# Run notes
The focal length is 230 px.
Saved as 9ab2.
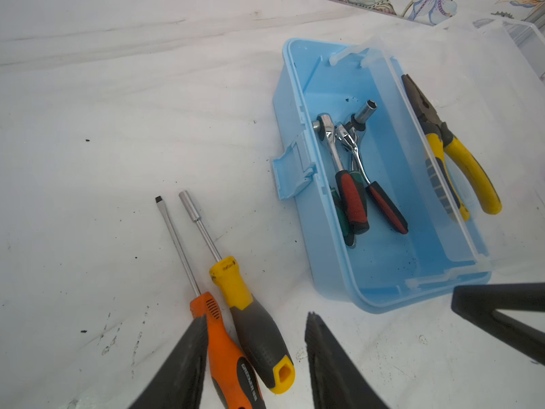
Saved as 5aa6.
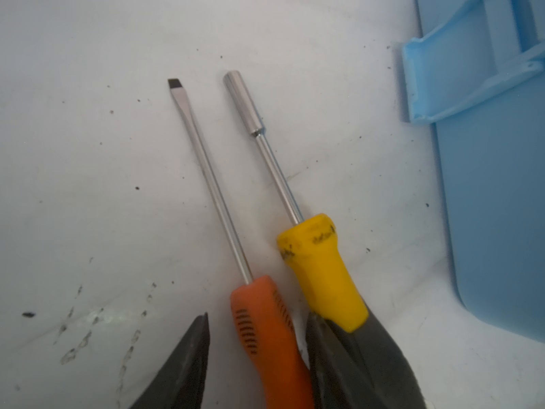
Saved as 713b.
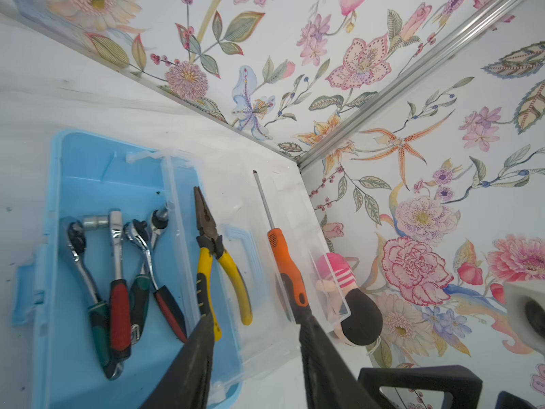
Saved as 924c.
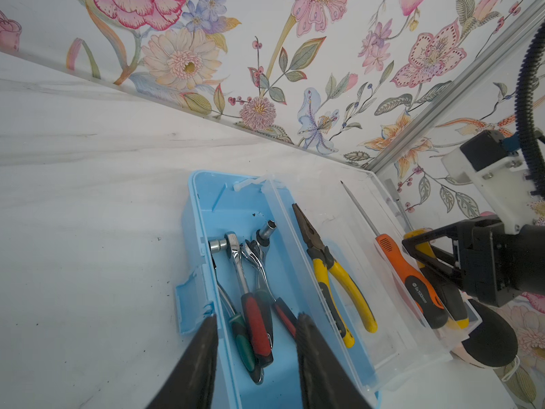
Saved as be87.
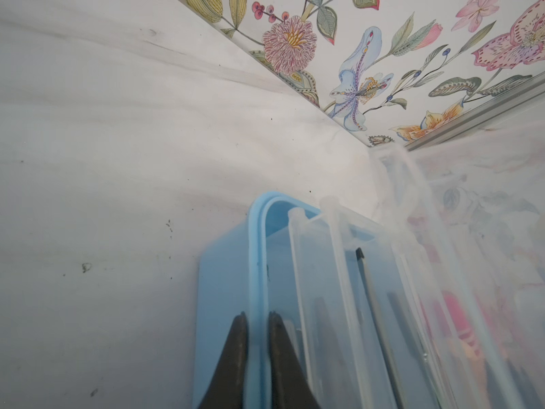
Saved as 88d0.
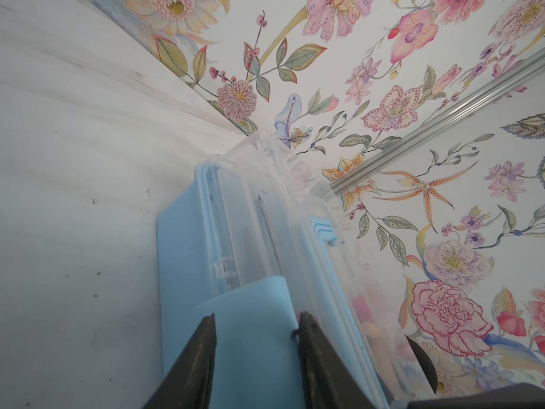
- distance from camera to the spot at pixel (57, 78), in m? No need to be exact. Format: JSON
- {"value_m": 0.19}
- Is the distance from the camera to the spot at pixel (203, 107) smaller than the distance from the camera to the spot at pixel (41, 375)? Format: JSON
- {"value": false}
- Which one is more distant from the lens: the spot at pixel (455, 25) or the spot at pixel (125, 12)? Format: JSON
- {"value": "spot at pixel (455, 25)"}
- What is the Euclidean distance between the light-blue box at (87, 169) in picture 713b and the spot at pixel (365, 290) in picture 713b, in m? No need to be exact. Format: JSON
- {"value_m": 0.67}
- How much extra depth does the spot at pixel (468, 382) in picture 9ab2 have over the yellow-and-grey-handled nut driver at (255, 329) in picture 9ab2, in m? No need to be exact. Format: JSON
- {"value_m": 0.07}
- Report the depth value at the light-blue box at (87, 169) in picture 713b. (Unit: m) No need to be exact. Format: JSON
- {"value_m": 0.26}
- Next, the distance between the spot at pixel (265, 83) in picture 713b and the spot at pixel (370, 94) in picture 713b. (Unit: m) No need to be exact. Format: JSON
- {"value_m": 0.33}
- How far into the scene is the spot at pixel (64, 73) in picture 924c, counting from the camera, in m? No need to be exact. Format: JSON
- {"value_m": 0.35}
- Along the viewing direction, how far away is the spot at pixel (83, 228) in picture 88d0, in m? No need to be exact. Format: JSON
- {"value_m": 0.15}
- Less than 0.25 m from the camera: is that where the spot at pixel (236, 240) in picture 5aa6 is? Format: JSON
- {"value": true}
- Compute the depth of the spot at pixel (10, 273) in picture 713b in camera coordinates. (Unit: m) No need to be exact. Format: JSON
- {"value_m": 0.19}
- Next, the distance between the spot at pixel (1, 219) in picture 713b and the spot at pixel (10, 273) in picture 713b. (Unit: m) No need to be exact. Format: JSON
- {"value_m": 0.05}
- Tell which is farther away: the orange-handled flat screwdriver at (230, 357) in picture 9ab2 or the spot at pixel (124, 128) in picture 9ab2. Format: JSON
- {"value": "spot at pixel (124, 128) in picture 9ab2"}
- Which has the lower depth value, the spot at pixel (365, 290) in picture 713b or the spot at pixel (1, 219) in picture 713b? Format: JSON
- {"value": "spot at pixel (1, 219) in picture 713b"}
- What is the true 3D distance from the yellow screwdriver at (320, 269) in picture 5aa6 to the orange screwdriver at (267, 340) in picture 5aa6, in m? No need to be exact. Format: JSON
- {"value_m": 0.03}
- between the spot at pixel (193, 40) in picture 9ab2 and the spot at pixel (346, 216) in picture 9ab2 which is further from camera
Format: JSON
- {"value": "spot at pixel (193, 40) in picture 9ab2"}
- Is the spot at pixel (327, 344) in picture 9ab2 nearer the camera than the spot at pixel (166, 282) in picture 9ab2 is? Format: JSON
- {"value": true}
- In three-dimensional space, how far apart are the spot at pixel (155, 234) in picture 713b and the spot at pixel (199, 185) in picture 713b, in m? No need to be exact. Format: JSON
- {"value_m": 0.08}
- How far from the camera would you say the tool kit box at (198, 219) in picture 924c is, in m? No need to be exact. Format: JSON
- {"value_m": 0.24}
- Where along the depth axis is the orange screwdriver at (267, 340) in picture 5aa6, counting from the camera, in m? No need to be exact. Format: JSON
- {"value_m": 0.09}
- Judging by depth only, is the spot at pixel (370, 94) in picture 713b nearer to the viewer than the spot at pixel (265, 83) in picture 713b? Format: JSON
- {"value": false}
